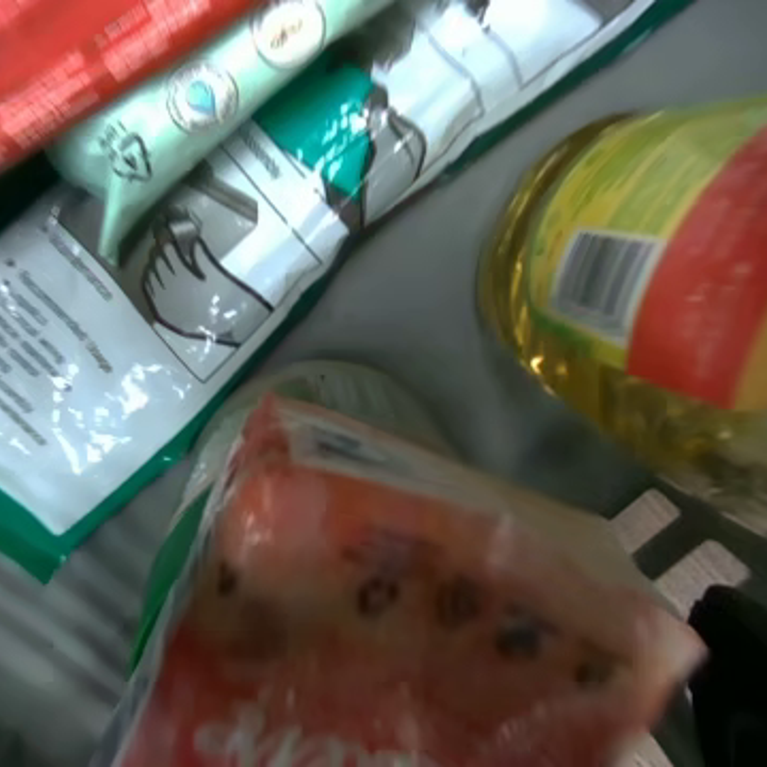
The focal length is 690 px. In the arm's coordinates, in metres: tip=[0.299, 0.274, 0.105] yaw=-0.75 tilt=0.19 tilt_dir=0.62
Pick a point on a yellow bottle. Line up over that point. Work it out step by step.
Yellow bottle: at (740, 265)
Going straight down, the gripper lands at: (311, 444)
Error right in the picture ≈ 0.048 m
Error up in the picture ≈ 0.051 m
Picture right, in the arm's axes = (cos(yaw), sin(yaw)) = (cos(-0.75), sin(-0.75)) = (0.732, -0.682)
Picture up, in the arm's axes = (-sin(yaw), cos(yaw)) = (0.682, 0.732)
Move = error right * picture right + error up * picture up = 0.048 * (0.732, -0.682) + 0.051 * (0.682, 0.732) = (0.070, 0.005) m
Goal = tip + move = (0.299, 0.274) + (0.070, 0.005) = (0.369, 0.279) m
Distance to move = sqrt(0.070^2 + 0.005^2) = 0.070 m
Lined up before the move (within 0.02 m)? 0.070 >= 0.02, so no
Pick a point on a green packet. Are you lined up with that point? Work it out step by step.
Green packet: at (15, 376)
Going straight down, the gripper lands at: (311, 444)
Error right in the picture ≈ -0.069 m
Error up in the picture ≈ 0.017 m
Picture right, in the arm's axes = (cos(yaw), sin(yaw)) = (cos(-0.75), sin(-0.75)) = (0.732, -0.682)
Picture up, in the arm's axes = (-sin(yaw), cos(yaw)) = (0.682, 0.732)
Move = error right * picture right + error up * picture up = -0.069 * (0.732, -0.682) + 0.017 * (0.682, 0.732) = (-0.039, 0.060) m
Goal = tip + move = (0.299, 0.274) + (-0.039, 0.060) = (0.260, 0.334) m
Distance to move = sqrt((-0.039)^2 + 0.060^2) = 0.072 m
Lined up (within 0.02 m)? 0.072 >= 0.02, so no
